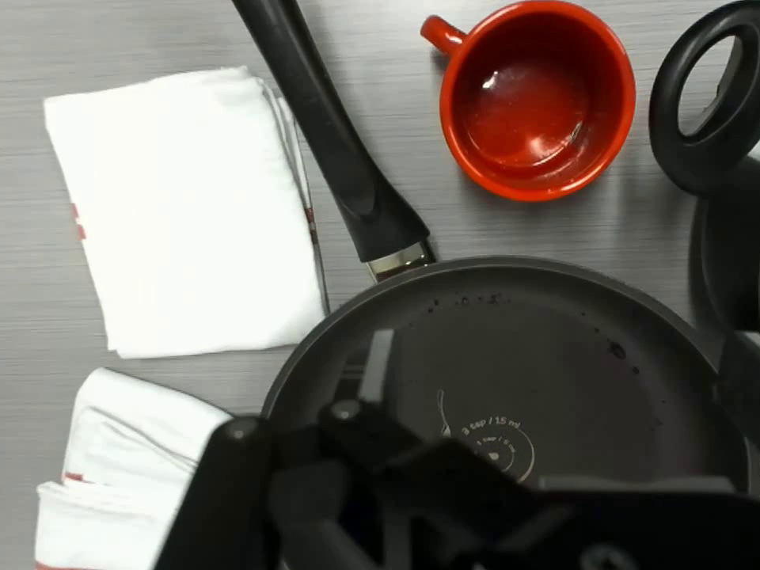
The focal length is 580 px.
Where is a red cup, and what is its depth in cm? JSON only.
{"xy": [538, 84], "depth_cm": 34.4}
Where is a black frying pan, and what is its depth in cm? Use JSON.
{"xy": [560, 373], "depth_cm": 39.2}
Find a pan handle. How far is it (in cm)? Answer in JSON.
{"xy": [700, 157], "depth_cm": 24.9}
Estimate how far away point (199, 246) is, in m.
0.375
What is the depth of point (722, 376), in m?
0.160
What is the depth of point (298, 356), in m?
0.342
